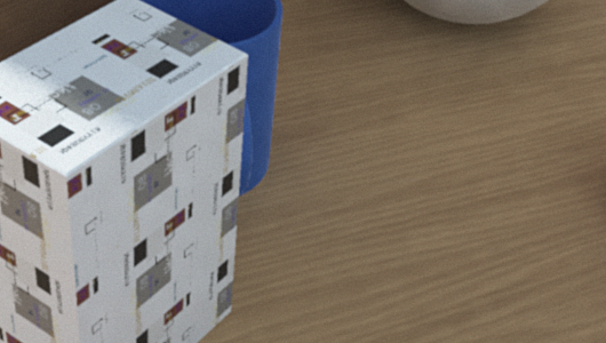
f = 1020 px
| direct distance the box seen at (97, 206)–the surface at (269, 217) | 20.0 cm |
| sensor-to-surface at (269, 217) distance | 55.7 cm |
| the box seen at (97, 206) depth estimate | 36.5 cm |
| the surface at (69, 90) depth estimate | 37.6 cm |
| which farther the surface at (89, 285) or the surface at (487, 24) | the surface at (487, 24) |
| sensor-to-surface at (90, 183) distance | 35.5 cm |
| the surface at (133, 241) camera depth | 39.6 cm |
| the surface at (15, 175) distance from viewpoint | 36.1 cm |
